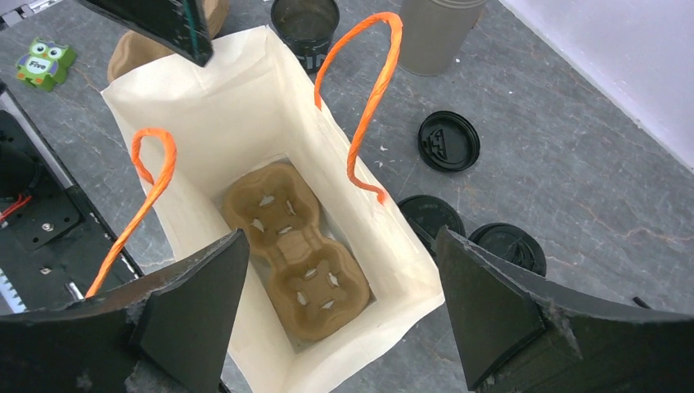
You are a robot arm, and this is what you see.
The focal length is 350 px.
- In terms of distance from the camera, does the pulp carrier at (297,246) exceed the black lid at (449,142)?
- No.
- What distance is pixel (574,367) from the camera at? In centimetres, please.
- 6.1 cm from the camera.
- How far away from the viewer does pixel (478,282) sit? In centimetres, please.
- Estimated at 10.3 cm.
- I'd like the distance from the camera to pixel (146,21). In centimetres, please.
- It's 18.5 cm away.
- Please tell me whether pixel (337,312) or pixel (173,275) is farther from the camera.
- It's pixel (337,312).
